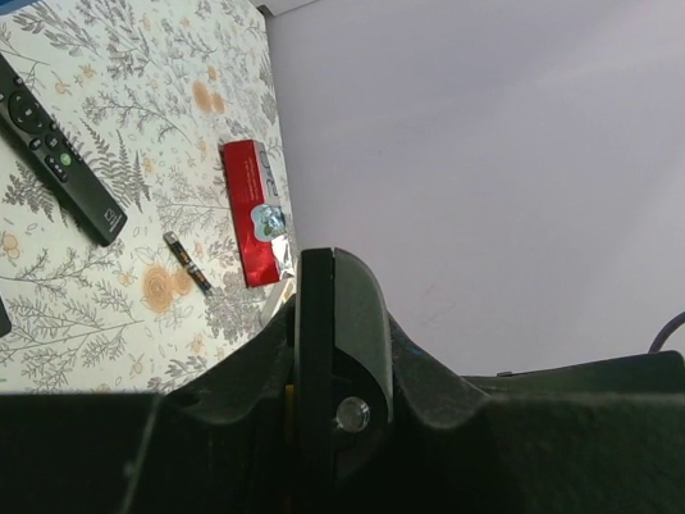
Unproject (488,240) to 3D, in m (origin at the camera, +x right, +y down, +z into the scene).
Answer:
(0.230, -0.026, 0.791)

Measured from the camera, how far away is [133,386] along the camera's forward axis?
41.6 cm

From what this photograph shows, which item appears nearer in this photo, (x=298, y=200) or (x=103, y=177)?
(x=103, y=177)

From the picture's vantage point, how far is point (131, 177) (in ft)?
1.50

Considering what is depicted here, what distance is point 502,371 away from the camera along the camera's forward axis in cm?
77.7

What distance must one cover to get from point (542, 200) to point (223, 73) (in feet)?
1.66

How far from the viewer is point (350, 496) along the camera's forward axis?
0.211ft

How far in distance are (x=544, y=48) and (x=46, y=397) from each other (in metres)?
0.89

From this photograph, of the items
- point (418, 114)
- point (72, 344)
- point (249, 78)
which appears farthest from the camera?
point (418, 114)

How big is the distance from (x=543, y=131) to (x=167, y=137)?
1.841 ft

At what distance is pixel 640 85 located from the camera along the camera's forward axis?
0.74 metres

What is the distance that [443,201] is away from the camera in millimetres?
813

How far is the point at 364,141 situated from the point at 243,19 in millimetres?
271

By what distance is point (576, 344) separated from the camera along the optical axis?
0.75 m

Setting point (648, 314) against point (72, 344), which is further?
point (648, 314)

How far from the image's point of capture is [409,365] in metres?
0.09

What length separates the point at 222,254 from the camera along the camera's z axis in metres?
0.59

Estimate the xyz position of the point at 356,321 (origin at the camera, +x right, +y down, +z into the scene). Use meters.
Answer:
(0.002, 0.009, 0.071)

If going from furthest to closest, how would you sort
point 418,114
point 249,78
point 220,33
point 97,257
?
point 418,114, point 249,78, point 220,33, point 97,257

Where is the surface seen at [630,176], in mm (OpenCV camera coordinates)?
(427, -119, 735)

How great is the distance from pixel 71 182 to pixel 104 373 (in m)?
0.15

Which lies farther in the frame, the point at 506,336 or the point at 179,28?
the point at 506,336

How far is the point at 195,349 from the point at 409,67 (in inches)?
23.28
